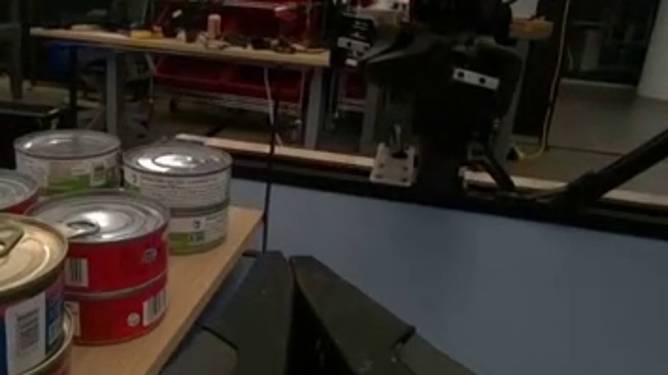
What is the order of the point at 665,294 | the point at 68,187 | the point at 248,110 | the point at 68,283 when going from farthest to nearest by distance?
the point at 248,110 > the point at 665,294 > the point at 68,187 > the point at 68,283

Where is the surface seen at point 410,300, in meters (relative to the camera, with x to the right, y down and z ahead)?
(0.060, 0.093, 0.518)

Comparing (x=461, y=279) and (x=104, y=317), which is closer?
(x=104, y=317)

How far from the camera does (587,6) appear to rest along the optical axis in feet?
15.342

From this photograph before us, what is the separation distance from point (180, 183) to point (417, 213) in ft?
1.127

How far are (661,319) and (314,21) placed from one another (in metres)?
2.875

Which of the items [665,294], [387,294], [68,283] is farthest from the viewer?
[665,294]

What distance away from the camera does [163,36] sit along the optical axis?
125.73 inches

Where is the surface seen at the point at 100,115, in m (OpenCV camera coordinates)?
(-1.403, -0.433, 3.521)

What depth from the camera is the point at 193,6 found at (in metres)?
3.266

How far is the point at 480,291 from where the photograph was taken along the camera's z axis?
0.549 meters

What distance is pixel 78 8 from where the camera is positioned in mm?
4047

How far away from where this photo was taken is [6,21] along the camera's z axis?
3758 millimetres

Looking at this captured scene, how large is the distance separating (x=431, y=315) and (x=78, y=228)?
0.288 m

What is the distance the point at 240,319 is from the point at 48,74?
4068mm

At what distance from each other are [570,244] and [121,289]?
0.505m

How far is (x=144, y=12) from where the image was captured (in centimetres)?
342.1

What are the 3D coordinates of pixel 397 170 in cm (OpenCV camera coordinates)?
(7.6, -2.2, 78.9)

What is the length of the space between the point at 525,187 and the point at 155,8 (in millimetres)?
3089

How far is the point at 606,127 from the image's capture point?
421.1cm

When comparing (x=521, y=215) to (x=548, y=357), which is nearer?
(x=548, y=357)

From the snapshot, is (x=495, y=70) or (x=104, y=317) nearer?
(x=104, y=317)

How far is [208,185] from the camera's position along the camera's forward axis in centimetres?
44.6
